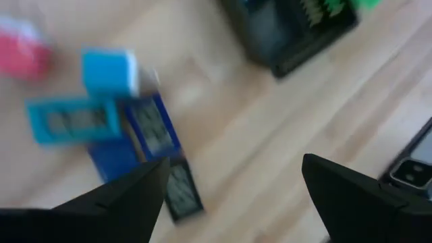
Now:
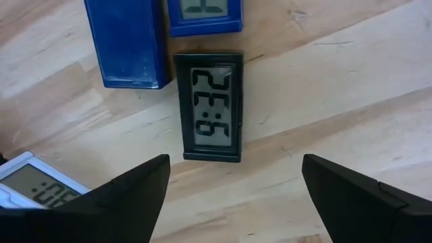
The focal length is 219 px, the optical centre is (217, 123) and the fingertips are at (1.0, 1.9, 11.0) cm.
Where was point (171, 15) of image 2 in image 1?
[145, 151]
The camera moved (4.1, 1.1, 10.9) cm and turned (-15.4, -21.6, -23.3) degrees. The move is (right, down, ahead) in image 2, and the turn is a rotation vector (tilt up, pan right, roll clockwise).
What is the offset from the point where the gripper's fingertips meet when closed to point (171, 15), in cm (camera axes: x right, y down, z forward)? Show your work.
In image 1: (145, 151)
Lens distortion: small
Corrected for the turn = (145, 151) rotated by (15.4, 21.6, 23.3) degrees = (235, 79)
Parallax in x = 235 - 171 = 64 px
Pixels from centre = 235 - 217 = 18 px
Depth = (focal length × move right - pixels from centre × move ahead) / parallax = (219 × 4.1 - 18 × 10.9) / 64 = (897.9 - 196.2) / 64 = 701.7 / 64 = 11.0 cm
Right of the camera = (x - centre x) × depth / focal length = (171 - 217) × 11.0 / 219 = -2.3 cm
Down from the camera = (y - centre y) × depth / focal length = (15 - 123) × 11.0 / 219 = -5.4 cm
From the fingertips = (right, down, depth) - fingertips = (-2.3, -5.4, 11.0) - (1.0, 1.9, 11.0) = (-3.3, -7.3, 0.0) cm
Between the fingers? no
